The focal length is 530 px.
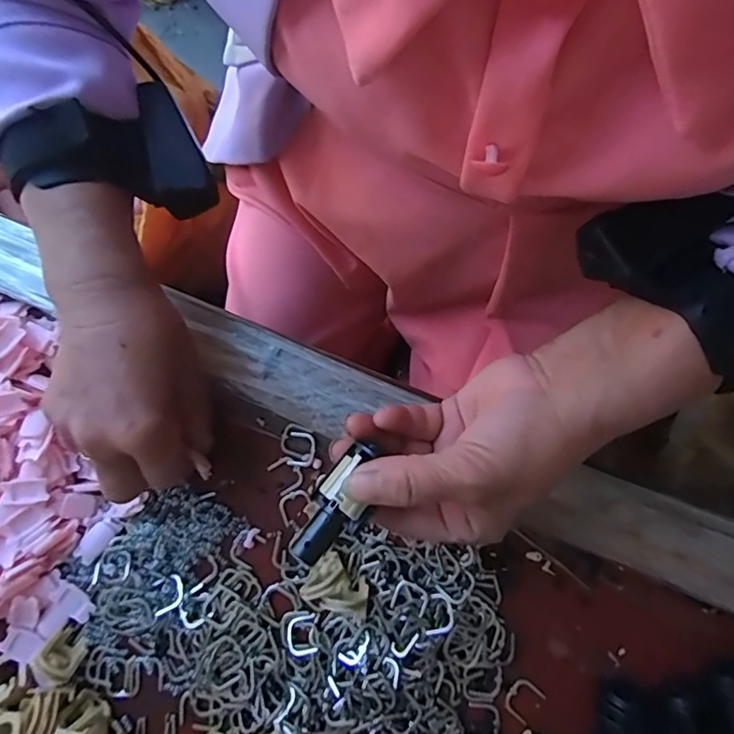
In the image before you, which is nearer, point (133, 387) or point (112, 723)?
point (133, 387)

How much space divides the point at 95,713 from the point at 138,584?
66 mm

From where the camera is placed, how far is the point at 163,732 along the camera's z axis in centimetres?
31.6

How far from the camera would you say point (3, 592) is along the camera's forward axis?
1.004 ft

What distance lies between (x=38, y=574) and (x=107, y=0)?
30.8cm

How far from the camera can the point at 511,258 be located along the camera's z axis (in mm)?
332

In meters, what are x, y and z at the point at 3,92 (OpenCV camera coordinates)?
(-0.169, -0.129, 0.245)

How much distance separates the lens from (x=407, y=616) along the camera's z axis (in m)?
0.298

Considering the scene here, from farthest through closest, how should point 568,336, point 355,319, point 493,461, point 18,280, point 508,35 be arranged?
point 355,319 > point 18,280 > point 568,336 > point 493,461 > point 508,35

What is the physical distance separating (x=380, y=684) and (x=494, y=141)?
269 millimetres

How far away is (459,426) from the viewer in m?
0.252

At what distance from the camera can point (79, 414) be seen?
9.98 inches

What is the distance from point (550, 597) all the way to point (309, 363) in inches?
7.26

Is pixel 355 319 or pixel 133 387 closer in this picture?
pixel 133 387

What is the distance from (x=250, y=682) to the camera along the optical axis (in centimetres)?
30.6

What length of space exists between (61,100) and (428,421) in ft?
0.732

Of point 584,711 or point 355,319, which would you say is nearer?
point 584,711

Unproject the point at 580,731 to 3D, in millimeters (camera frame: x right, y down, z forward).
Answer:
(112, 186, 292)

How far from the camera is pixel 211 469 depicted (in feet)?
1.039

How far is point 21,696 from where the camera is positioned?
0.311 meters

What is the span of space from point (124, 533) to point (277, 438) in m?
0.099

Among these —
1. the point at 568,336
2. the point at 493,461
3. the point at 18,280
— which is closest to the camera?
the point at 493,461

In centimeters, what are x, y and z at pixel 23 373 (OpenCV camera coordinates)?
(-19.9, 0.2, 32.5)
